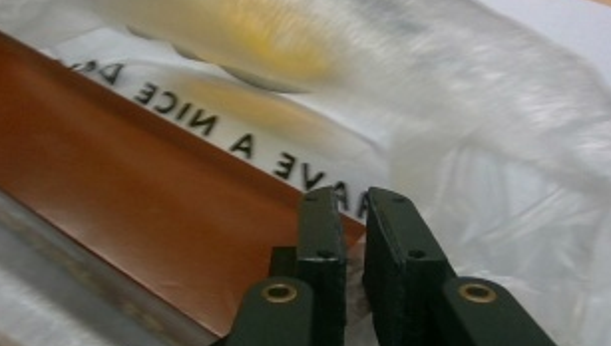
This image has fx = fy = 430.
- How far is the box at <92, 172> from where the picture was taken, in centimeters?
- 12.0 cm
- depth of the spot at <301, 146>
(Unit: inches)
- 8.4 in
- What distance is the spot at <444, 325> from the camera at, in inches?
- 2.6 in
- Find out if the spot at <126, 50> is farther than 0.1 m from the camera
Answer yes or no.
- yes
